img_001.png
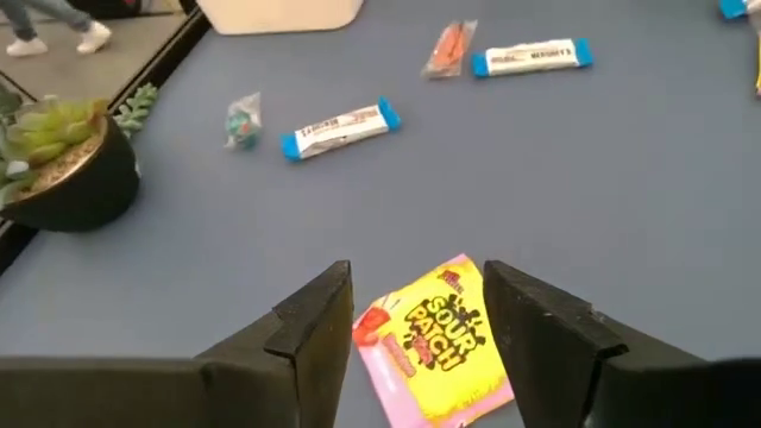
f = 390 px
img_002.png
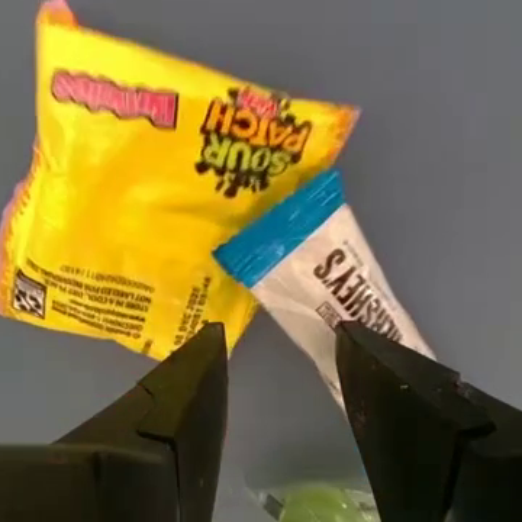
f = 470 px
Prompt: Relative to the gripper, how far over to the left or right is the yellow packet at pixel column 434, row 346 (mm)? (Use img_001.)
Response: 15 mm right

